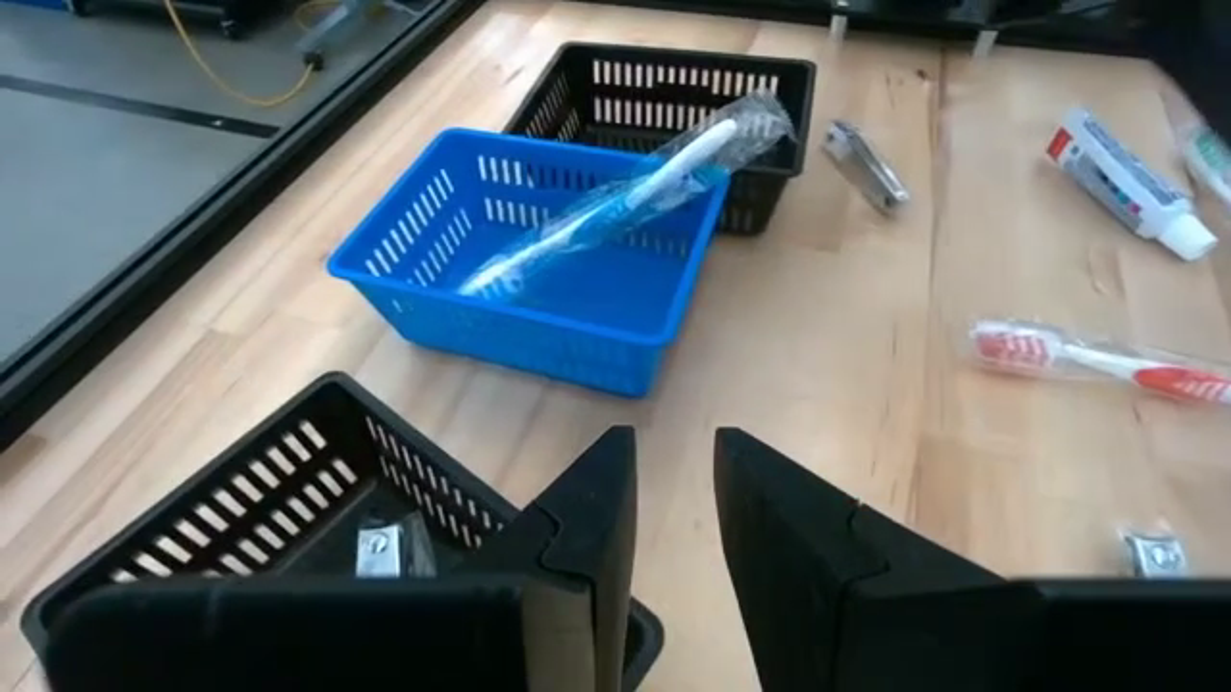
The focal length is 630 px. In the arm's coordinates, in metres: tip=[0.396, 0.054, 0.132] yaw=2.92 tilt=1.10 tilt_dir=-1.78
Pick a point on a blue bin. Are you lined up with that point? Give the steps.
Blue bin: pixel (587, 329)
Where the gripper would land if lowered straight down: (669, 627)
Error right in the image ≈ -0.025 m
Error up in the image ≈ 0.106 m
Image right, in the arm's axes = (cos(yaw), sin(yaw)) = (cos(2.92), sin(2.92)) = (-0.976, 0.220)
Image up, in the arm's axes = (-sin(yaw), cos(yaw)) = (-0.220, -0.976)
Move = error right × image right + error up × image up = -0.025 × (-0.976, 0.220) + 0.106 × (-0.220, -0.976) = (0.001, -0.109) m
Target = tip + move = (0.396, 0.054) + (0.001, -0.109) = (0.397, -0.055) m
Length of the move = √(0.001² + (-0.109)²) = 0.109 m
Lined up (within 0.02 m)? 0.109 ≥ 0.02, so no
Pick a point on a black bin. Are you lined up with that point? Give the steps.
Black bin: pixel (618, 97)
Where the gripper would land if lowered straight down: (669, 627)
Error right in the image ≈ -0.015 m
Error up in the image ≈ 0.329 m
Image right, in the arm's axes = (cos(yaw), sin(yaw)) = (cos(2.92), sin(2.92)) = (-0.976, 0.220)
Image up, in the arm's axes = (-sin(yaw), cos(yaw)) = (-0.220, -0.976)
Move = error right × image right + error up × image up = -0.015 × (-0.976, 0.220) + 0.329 × (-0.220, -0.976) = (-0.058, -0.324) m
Target = tip + move = (0.396, 0.054) + (-0.058, -0.324) = (0.338, -0.270) m
Length of the move = √((-0.058)² + (-0.324)²) = 0.329 m
Lined up (within 0.02 m)? 0.329 ≥ 0.02, so no
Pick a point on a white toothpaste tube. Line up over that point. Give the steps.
White toothpaste tube: pixel (1143, 200)
Where the gripper would land if lowered straight down: (669, 627)
Error right in the image ≈ 0.260 m
Error up in the image ≈ 0.219 m
Image right, in the arm's axes = (cos(yaw), sin(yaw)) = (cos(2.92), sin(2.92)) = (-0.976, 0.220)
Image up, in the arm's axes = (-sin(yaw), cos(yaw)) = (-0.220, -0.976)
Move = error right × image right + error up × image up = 0.260 × (-0.976, 0.220) + 0.219 × (-0.220, -0.976) = (-0.302, -0.157) m
Target = tip + move = (0.396, 0.054) + (-0.302, -0.157) = (0.094, -0.103) m
Length of the move = √((-0.302)² + (-0.157)²) = 0.340 m
Lined up already (within 0.02 m)? 0.340 ≥ 0.02, so no
